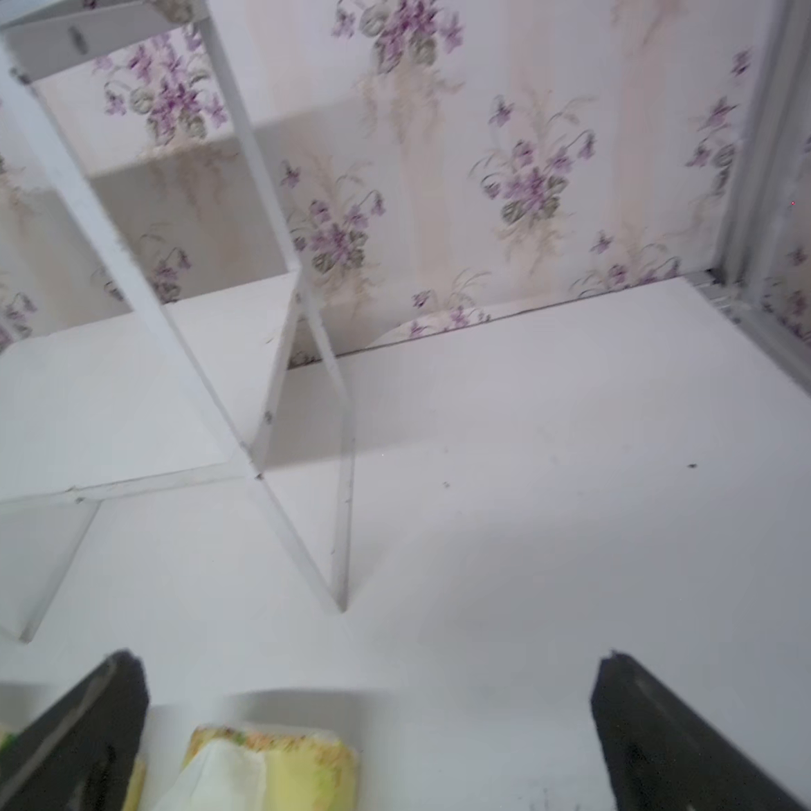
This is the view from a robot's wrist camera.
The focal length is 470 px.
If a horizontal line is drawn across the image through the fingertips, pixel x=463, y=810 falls below it.
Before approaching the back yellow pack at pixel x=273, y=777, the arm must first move 47 mm to the left and 180 mm down.
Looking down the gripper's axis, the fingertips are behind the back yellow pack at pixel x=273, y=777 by 75 mm.
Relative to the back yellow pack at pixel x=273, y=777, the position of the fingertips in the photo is higher.
